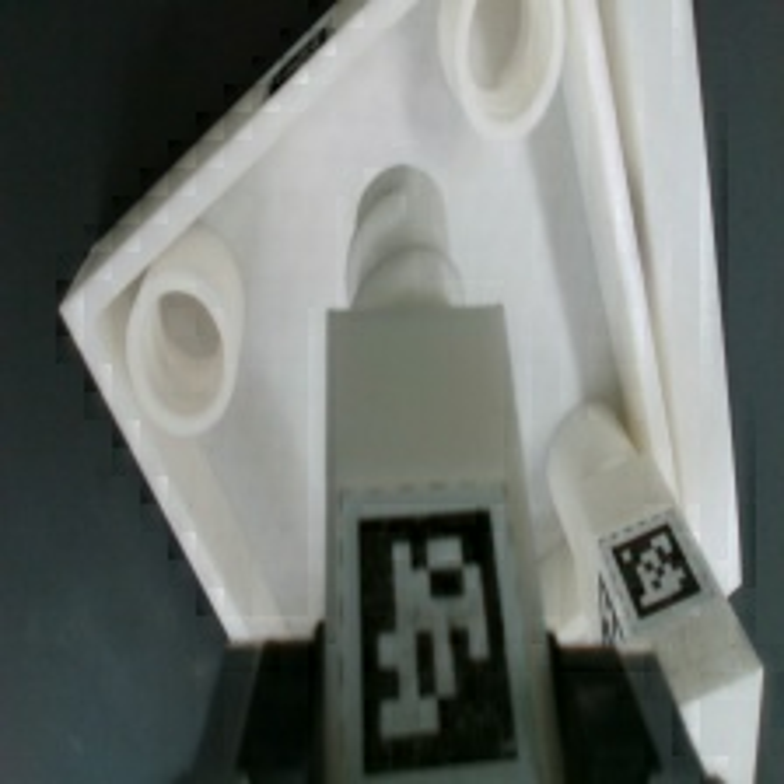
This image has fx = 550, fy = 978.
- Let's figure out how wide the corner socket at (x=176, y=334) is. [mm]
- 34mm
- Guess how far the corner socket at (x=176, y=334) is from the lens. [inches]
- 7.8in
